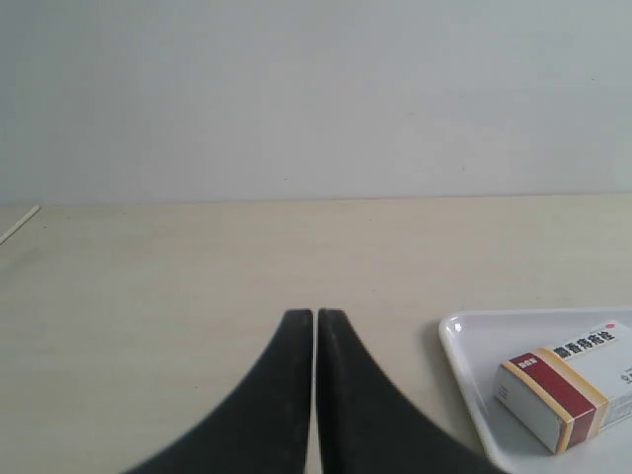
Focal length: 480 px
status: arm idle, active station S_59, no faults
### Verify: the box at (x=563, y=396) has smaller depth from the camera than the tray at (x=464, y=366). Write 1 for yes and 0 for no.
1

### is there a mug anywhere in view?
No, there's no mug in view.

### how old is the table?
Can't tell from a photo.

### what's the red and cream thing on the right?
It's a small box with red and cream sides and a dark band.

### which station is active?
The active station is S_59.

